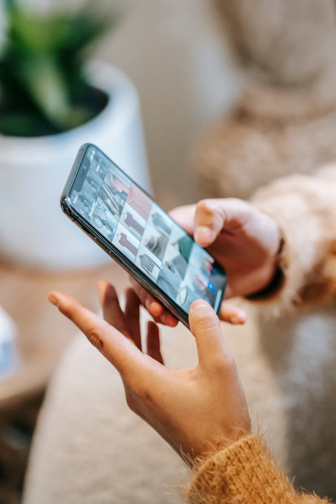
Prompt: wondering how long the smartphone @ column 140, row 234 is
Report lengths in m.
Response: 0.136 m

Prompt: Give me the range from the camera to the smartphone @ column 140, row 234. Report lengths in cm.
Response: 50.2 cm

